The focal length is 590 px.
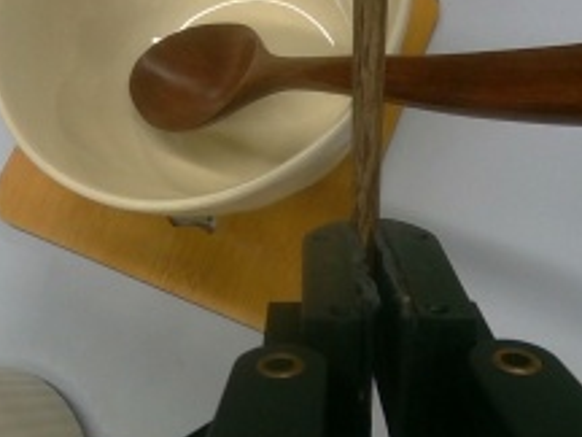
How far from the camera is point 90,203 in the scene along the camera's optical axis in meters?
0.224

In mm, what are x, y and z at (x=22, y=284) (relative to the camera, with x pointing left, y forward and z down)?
(103, 228, 26)

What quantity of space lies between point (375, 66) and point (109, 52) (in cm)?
14.2

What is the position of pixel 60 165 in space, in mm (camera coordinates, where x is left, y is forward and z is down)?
(62, 159, -14)

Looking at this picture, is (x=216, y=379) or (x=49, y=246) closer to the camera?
(x=216, y=379)

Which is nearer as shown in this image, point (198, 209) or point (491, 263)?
point (198, 209)

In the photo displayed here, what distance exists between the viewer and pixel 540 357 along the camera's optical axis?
0.072 meters

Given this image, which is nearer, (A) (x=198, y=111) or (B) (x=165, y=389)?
(A) (x=198, y=111)

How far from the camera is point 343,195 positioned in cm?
20.4

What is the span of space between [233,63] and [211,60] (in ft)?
0.051

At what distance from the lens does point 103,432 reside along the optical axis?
20.8cm

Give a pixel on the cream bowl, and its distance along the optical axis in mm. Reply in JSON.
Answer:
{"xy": [92, 114], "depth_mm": 194}

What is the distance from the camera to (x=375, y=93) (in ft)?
0.308

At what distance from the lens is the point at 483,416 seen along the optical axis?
6.6cm

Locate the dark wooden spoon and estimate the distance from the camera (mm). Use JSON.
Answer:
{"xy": [443, 71], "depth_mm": 118}

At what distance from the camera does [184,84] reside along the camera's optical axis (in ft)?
0.655

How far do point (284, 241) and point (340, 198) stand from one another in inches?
0.97

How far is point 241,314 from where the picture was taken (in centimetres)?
20.3

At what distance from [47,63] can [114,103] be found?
2.7 cm
